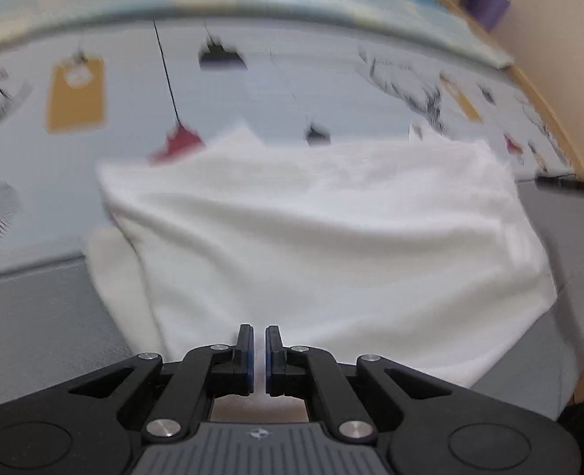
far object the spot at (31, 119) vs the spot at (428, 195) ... The spot at (428, 195)
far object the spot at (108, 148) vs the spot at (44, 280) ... The spot at (108, 148)
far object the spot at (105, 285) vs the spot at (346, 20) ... The spot at (346, 20)
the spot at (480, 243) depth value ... 300 mm
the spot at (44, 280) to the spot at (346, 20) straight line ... 593 mm
